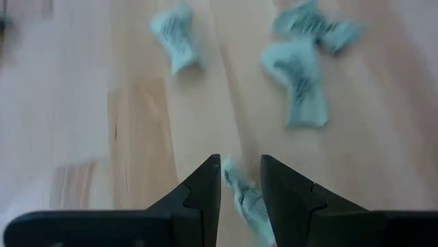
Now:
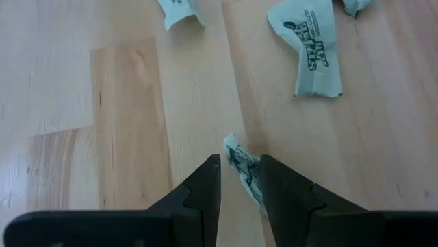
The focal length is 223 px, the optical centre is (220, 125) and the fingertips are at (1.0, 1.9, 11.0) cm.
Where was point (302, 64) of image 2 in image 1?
[291, 98]
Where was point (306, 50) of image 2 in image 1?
[293, 86]
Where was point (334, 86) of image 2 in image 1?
[320, 115]
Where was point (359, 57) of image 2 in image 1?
[341, 90]
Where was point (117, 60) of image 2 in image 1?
[130, 99]
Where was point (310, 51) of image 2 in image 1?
[297, 87]
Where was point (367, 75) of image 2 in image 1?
[348, 104]
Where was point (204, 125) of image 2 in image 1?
[207, 152]
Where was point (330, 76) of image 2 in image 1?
[316, 106]
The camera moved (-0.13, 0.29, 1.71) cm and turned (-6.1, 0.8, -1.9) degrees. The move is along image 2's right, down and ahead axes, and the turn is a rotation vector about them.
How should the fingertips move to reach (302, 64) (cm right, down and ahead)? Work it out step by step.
Same point in image 1: (291, 98)
Lens distortion: small
Corrected for the turn = (291, 98) rotated by (6.1, -0.8, 1.9) degrees = (290, 76)
Shift in x = 290 − 302 = -12 px
Pixels from centre = 290 − 220 = 70 px
Depth = (focal length × move right − pixels from centre × move ahead) / shift = (223 × (-0.13) − 70 × 1.71) / (-12) = (-28.99 − 119.7) / (-12) = -148.69 / (-12) = 12.4 cm
Right of the camera = (x − centre x) × depth / focal length = (302 − 220) × 12.4 / 223 = 4.6 cm
Down from the camera = (y − centre y) × depth / focal length = (64 − 125) × 12.4 / 223 = -3.4 cm
Offset = (right, down, depth) − fingertips = (4.6, -3.4, 12.4) − (1.0, 1.9, 11.0) = (3.6, -5.3, 1.4) cm
If I closed now, would that point be between the fingertips? no
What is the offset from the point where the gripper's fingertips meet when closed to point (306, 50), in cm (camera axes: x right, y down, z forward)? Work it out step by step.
Same point in image 1: (293, 86)
Lens distortion: small
Corrected for the turn = (293, 86) rotated by (6.1, -0.8, 1.9) degrees = (293, 64)
Shift in y = 64 − 50 = 14 px
Pixels from centre = 64 − 125 = -61 px
Depth = (focal length × move down − pixels from centre × move ahead) / shift = (223 × 0.29 − (-61) × 1.71) / 14 = (64.67 − (-104.31)) / 14 = 168.98 / 14 = 12.1 cm
Right of the camera = (x − centre x) × depth / focal length = (306 − 220) × 12.1 / 223 = 4.7 cm
Down from the camera = (y − centre y) × depth / focal length = (50 − 125) × 12.1 / 223 = -4.1 cm
Offset = (right, down, depth) − fingertips = (4.7, -4.1, 12.1) − (1.0, 1.9, 11.0) = (3.7, -6.0, 1.1) cm
If I closed now, would that point be between the fingertips? no
